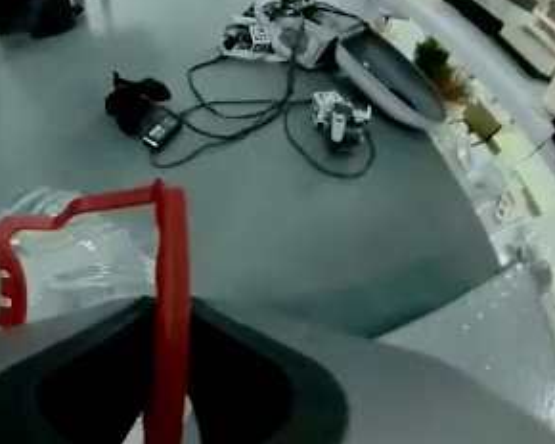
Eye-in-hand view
The spot at pixel (322, 186) has a depth from the camera of 78 centimeters.
The spot at pixel (23, 35) has a depth from the camera of 70 centimeters.
The spot at pixel (29, 10) has a depth from the camera of 62 centimeters.
The spot at pixel (224, 134) has a depth from the camera of 76 centimeters.
The spot at pixel (152, 67) has a depth from the camera of 81 centimeters.
The spot at pixel (215, 88) has a depth from the camera of 83 centimeters.
